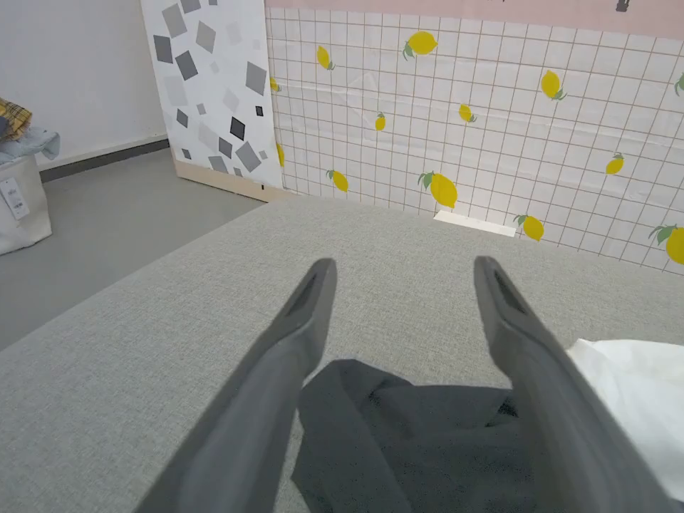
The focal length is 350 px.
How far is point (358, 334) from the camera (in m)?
0.278
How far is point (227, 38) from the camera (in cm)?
100.0
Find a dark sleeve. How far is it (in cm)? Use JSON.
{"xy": [399, 442], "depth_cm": 20.5}
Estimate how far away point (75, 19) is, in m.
1.204
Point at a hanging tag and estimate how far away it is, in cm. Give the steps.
Location: (11, 198)
Opposite edges: (4, 179), (23, 217)
Apparent span = √((23 − 4)² + (217 − 179)²) = 42 px
Physical span ≈ 10.6 cm
Depth = focal length × physical span / apparent span = 350 × 10.6 / 42 = 88.3 cm
